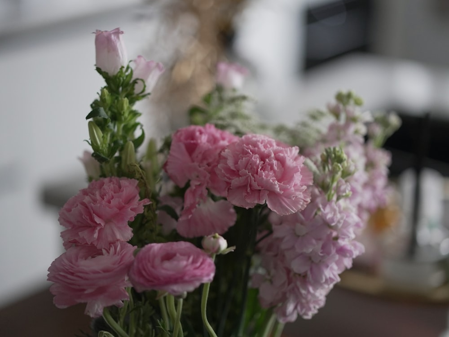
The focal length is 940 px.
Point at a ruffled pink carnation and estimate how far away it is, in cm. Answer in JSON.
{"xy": [265, 175], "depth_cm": 60.9}
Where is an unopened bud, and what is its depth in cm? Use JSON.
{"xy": [128, 155], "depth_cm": 66.1}
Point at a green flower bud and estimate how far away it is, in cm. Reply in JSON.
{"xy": [95, 136], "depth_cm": 63.9}
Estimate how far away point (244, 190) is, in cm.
61.5
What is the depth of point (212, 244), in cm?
58.9
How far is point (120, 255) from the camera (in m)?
0.576
